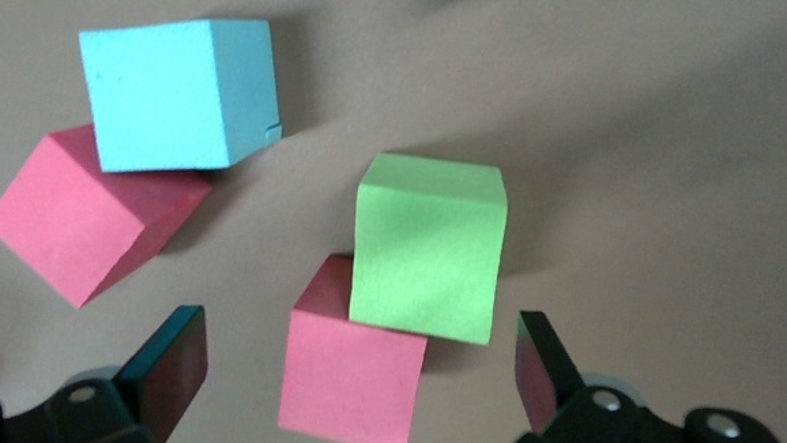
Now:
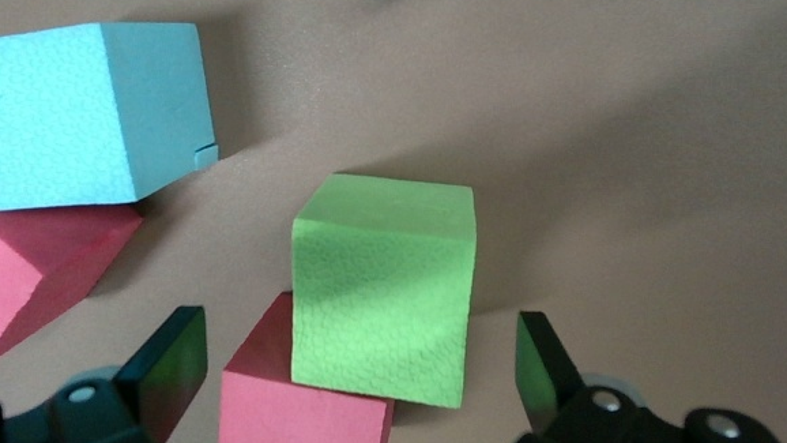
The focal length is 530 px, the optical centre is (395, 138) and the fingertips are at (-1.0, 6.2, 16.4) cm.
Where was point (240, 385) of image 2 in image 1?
[306, 321]
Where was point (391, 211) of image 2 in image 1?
[435, 183]
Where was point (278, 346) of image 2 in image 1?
[334, 293]
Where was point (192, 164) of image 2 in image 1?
[264, 140]
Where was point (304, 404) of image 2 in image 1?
[358, 338]
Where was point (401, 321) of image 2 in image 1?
[443, 271]
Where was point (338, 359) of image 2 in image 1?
[389, 301]
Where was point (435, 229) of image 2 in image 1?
[473, 197]
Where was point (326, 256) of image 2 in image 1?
[384, 216]
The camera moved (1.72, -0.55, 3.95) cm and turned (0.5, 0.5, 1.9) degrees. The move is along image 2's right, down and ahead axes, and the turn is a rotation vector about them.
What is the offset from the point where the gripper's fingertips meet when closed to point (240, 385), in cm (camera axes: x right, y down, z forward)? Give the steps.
In image 1: (306, 321)
Lens distortion: small
With the camera's turn undone = (306, 321) rotated by (-0.5, -0.5, -1.9) degrees = (307, 329)
Disparity in x = 307 - 240 = 67 px
Pixels from centre = 307 - 395 = -88 px
Depth = (focal length · move right - pixels from centre · move ahead) / disparity = (530 · 1.72 - (-88) · 3.95) / 67 = (911.6 - (-347.6)) / 67 = 1259.2 / 67 = 18.8 cm
Right of the camera = (x - centre x) · depth / focal length = (240 - 395) · 18.8 / 530 = -5.5 cm
Down from the camera = (y - centre y) · depth / focal length = (385 - 138) · 18.8 / 530 = 8.8 cm
From the fingertips = (right, down, depth) - fingertips = (-5.5, 8.8, 18.8) - (-1.0, 6.2, 16.4) = (-4.5, 2.6, 2.4) cm
Between the fingers? no
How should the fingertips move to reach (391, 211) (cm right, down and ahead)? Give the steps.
In image 1: (435, 183)
Lens distortion: small
With the camera's turn undone = (435, 183) rotated by (-0.5, -0.5, -1.9) degrees = (432, 186)
Disparity in x = 432 - 391 = 41 px
Pixels from centre = 432 - 395 = 37 px
Depth = (focal length · move right - pixels from centre · move ahead) / disparity = (530 · 1.72 - 37 · 3.95) / 41 = (911.6 - 146.15) / 41 = 765.45 / 41 = 18.7 cm
Right of the camera = (x - centre x) · depth / focal length = (391 - 395) · 18.7 / 530 = -0.1 cm
Down from the camera = (y - centre y) · depth / focal length = (211 - 138) · 18.7 / 530 = 2.6 cm
From the fingertips = (right, down, depth) - fingertips = (-0.1, 2.6, 18.7) - (-1.0, 6.2, 16.4) = (0.9, -3.6, 2.3) cm
Between the fingers? no
